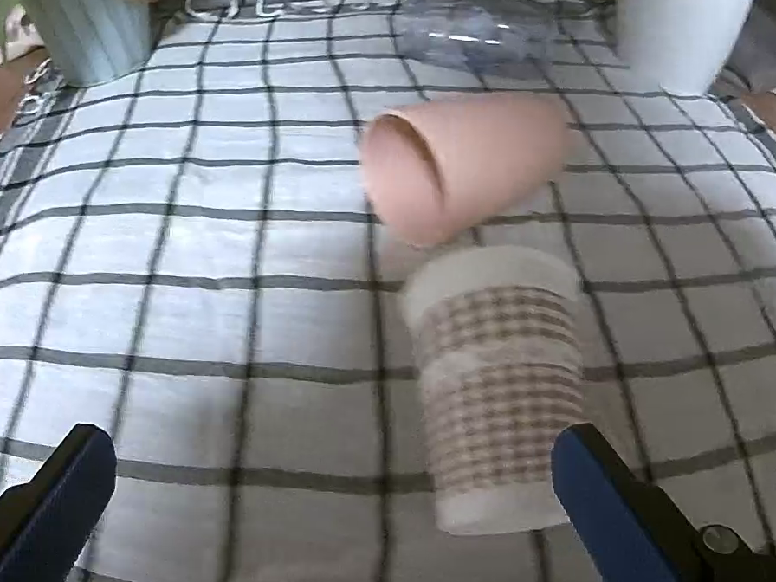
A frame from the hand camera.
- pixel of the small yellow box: not found
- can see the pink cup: Y
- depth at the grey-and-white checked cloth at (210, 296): 10.6 in
